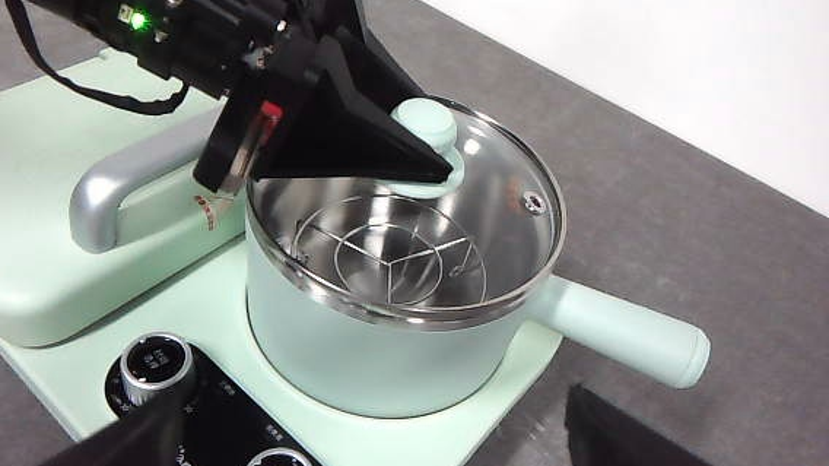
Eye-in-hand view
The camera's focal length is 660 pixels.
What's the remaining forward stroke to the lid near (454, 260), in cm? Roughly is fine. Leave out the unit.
22

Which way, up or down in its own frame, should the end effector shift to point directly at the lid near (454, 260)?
down

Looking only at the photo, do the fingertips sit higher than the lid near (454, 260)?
no

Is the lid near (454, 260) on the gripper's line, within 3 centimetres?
no

